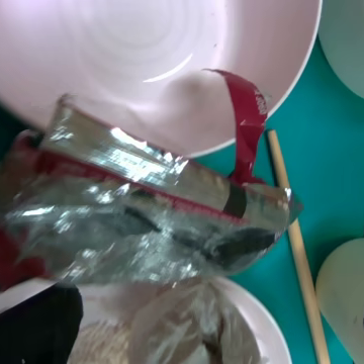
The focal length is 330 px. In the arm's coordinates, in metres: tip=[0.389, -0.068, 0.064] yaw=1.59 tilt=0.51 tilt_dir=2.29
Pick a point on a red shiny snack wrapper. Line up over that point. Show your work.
Red shiny snack wrapper: pixel (134, 213)
Going straight down, the gripper lands at: (202, 276)
Offset right in the image ≈ -0.024 m
Offset up in the image ≈ 0.025 m
Image right, in the arm's axes = (cos(yaw), sin(yaw)) = (cos(1.59), sin(1.59)) = (-0.019, 1.000)
Image up, in the arm's axes = (-sin(yaw), cos(yaw)) = (-1.000, -0.019)
Move = offset right × image right + offset up × image up = -0.024 × (-0.019, 1.000) + 0.025 × (-1.000, -0.019) = (-0.025, -0.024) m
Goal = tip + move = (0.389, -0.068) + (-0.025, -0.024) = (0.364, -0.092) m
Distance to move = √((-0.025)² + (-0.024)²) = 0.035 m
Lined up before moving (within 0.02 m)? 0.035 ≥ 0.02, so no
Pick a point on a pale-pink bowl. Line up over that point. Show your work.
Pale-pink bowl: pixel (134, 61)
Going straight down, the gripper lands at: (202, 276)
Offset right in the image ≈ -0.015 m
Offset up in the image ≈ 0.077 m
Image right, in the arm's axes = (cos(yaw), sin(yaw)) = (cos(1.59), sin(1.59)) = (-0.019, 1.000)
Image up, in the arm's axes = (-sin(yaw), cos(yaw)) = (-1.000, -0.019)
Move = offset right × image right + offset up × image up = -0.015 × (-0.019, 1.000) + 0.077 × (-1.000, -0.019) = (-0.077, -0.016) m
Goal = tip + move = (0.389, -0.068) + (-0.077, -0.016) = (0.312, -0.084) m
Distance to move = √((-0.077)² + (-0.016)²) = 0.079 m
Lined up before moving (within 0.02 m)? 0.079 ≥ 0.02, so no
